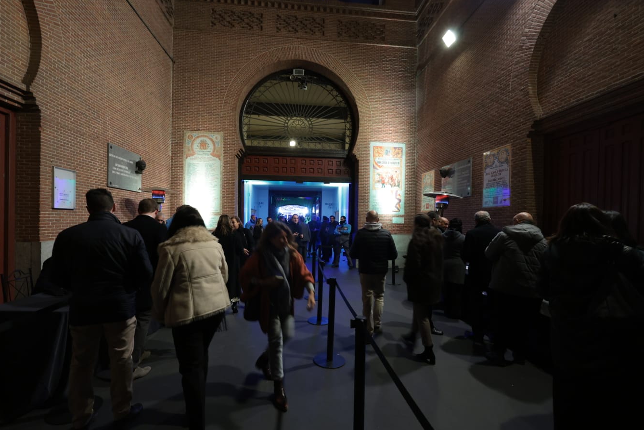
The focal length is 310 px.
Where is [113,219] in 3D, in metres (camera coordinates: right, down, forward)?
(-1.74, 0.03, 2.60)

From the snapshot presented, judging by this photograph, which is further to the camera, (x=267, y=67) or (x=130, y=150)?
(x=267, y=67)

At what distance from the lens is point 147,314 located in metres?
3.44

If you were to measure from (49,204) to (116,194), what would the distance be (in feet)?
6.44

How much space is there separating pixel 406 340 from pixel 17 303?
4.35m

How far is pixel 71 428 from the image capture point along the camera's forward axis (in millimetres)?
2400

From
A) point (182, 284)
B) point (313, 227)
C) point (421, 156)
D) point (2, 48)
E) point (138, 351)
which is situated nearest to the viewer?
point (182, 284)

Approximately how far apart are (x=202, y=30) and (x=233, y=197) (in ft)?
17.7

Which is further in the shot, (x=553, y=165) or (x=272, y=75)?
(x=272, y=75)

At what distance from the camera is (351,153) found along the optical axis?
35.3ft

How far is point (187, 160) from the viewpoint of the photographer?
32.6 feet

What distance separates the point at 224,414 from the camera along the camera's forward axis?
264 cm

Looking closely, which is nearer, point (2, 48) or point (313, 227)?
point (2, 48)

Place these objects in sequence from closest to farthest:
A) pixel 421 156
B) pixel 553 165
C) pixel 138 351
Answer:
pixel 138 351, pixel 553 165, pixel 421 156

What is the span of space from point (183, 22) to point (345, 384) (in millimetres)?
11322

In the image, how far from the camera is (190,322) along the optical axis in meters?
2.22

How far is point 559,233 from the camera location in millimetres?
2014

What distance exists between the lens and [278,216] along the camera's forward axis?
18926 mm

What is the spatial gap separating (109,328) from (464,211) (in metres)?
7.54

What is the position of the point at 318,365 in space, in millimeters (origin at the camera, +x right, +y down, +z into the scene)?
(-35, 1715, 3520)

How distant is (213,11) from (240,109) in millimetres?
3101

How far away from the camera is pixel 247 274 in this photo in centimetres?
275

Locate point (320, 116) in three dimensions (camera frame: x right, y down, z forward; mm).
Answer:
(-50, -4338, 13978)
